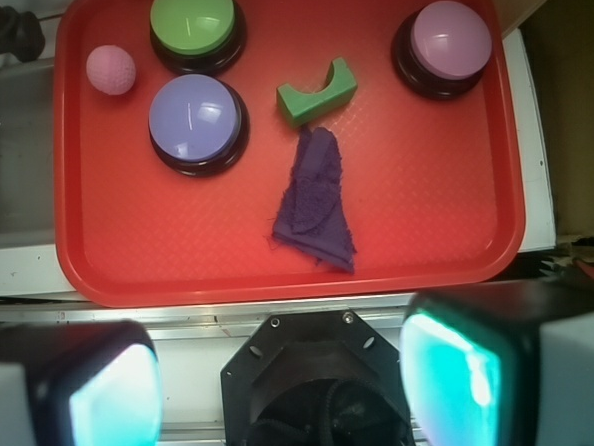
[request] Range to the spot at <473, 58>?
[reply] 28.1 centimetres
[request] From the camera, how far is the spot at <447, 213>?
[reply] 30.1 centimetres
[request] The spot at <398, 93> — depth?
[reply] 30.4 centimetres
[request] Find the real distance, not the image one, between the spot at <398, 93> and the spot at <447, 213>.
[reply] 11.9 centimetres
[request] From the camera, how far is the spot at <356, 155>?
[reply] 29.8 centimetres
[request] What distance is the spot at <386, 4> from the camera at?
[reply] 30.8 centimetres
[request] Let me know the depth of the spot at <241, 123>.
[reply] 27.3 centimetres
